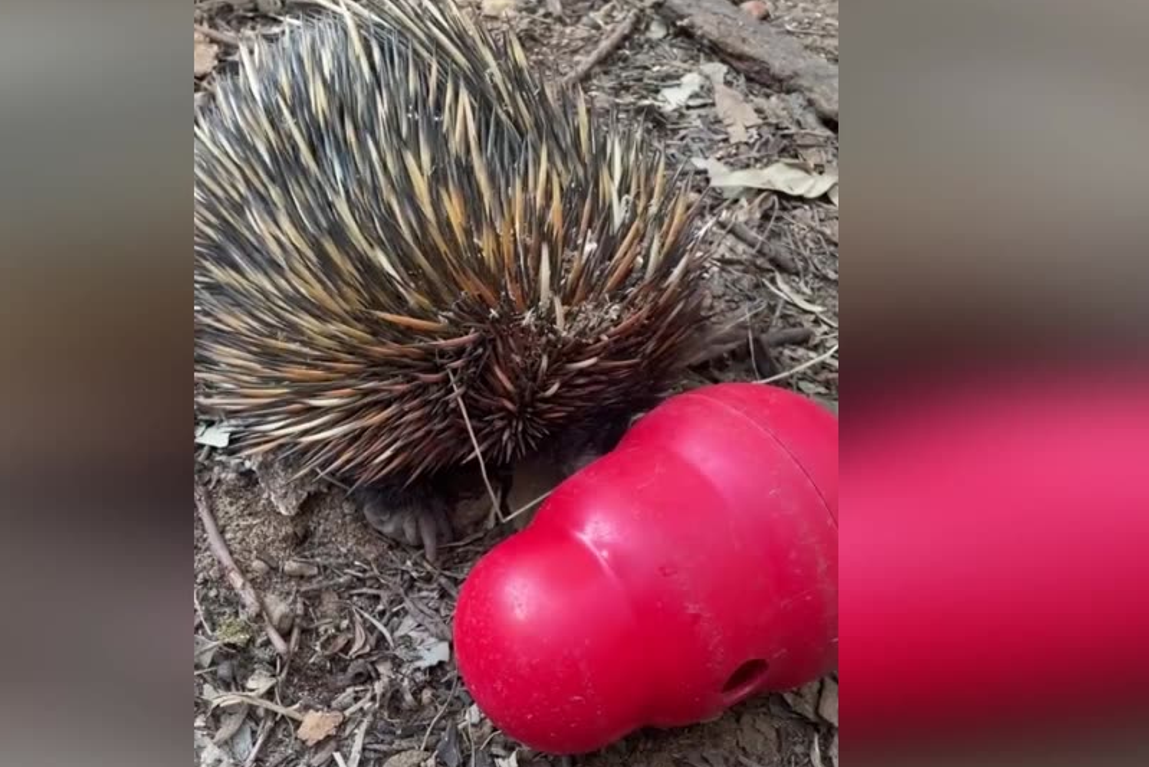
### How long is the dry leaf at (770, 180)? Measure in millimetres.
My estimate is 71 millimetres.

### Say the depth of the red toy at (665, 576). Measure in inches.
15 inches from the camera.

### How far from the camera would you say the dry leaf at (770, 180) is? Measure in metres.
It's 0.62 metres away.

